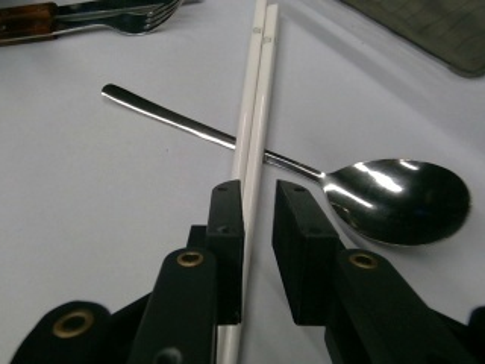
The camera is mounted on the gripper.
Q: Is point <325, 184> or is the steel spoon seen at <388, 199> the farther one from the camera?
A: point <325, 184>
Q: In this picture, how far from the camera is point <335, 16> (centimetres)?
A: roughly 19.3 cm
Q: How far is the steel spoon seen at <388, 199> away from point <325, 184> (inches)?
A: roughly 1.1 in
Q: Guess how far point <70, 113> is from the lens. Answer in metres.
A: roughly 0.186 m
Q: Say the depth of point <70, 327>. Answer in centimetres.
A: roughly 5.1 cm
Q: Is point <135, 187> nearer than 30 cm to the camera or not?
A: yes
